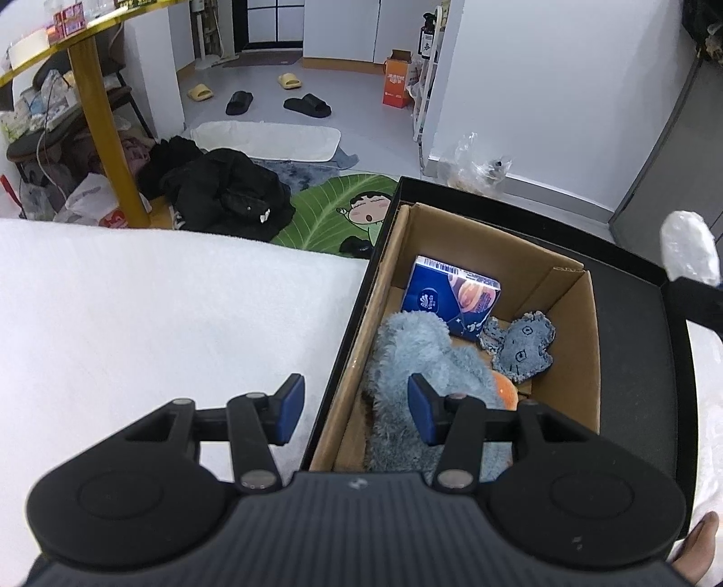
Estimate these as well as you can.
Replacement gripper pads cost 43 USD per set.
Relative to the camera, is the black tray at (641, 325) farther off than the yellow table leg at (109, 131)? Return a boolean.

False

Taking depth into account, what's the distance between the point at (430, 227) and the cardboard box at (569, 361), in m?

The vector from the point at (430, 227) to the cardboard box at (569, 361) has a length of 0.143 m.

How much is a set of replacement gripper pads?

43 USD

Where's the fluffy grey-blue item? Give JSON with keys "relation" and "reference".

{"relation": "in", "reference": "open cardboard box"}

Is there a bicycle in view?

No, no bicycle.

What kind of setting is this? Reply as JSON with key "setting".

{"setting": "indoor room"}

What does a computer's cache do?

It keeps frequently used data close at hand so it can be accessed faster.

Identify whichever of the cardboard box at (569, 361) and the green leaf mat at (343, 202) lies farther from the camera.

Ranking the cardboard box at (569, 361) and the green leaf mat at (343, 202) by depth, the farther comes out as the green leaf mat.

